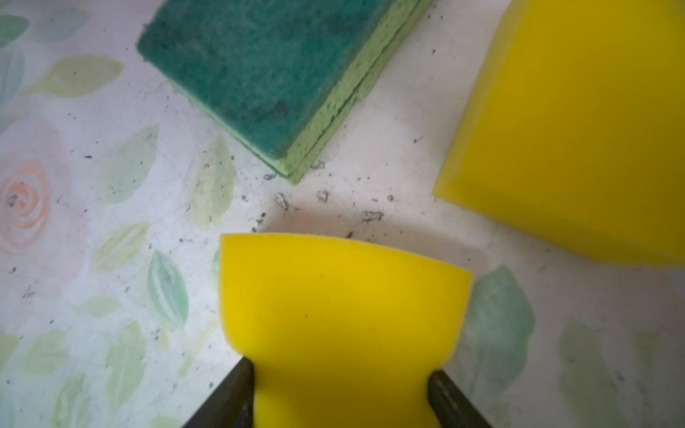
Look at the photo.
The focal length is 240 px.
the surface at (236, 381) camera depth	75 mm
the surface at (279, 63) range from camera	76 mm
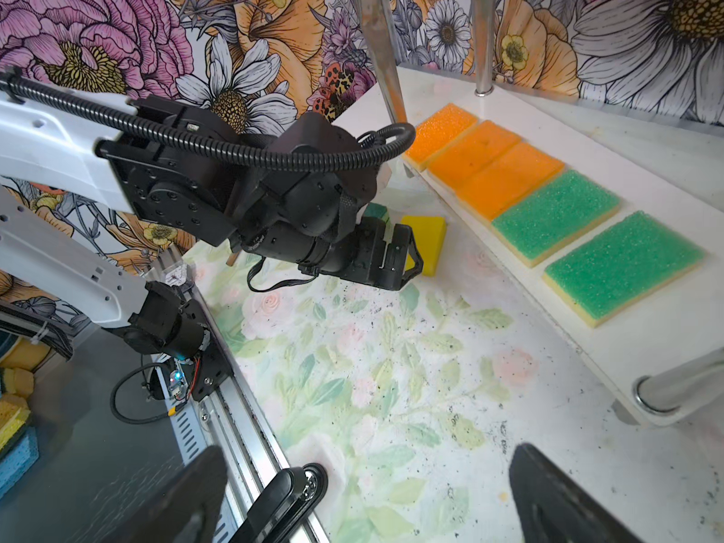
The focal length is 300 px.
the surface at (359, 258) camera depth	323 mm
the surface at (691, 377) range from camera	187 mm
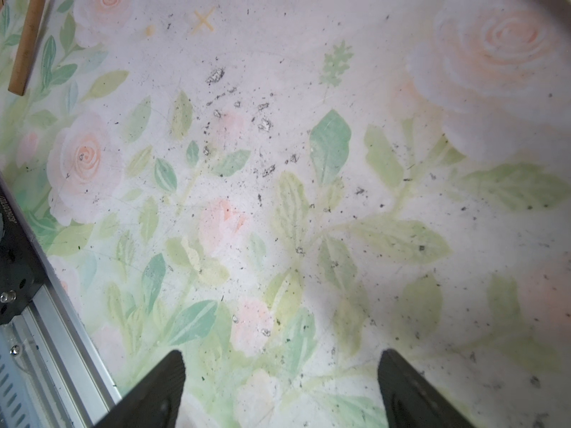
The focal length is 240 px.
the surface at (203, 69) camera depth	226 mm
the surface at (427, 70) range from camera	172 mm
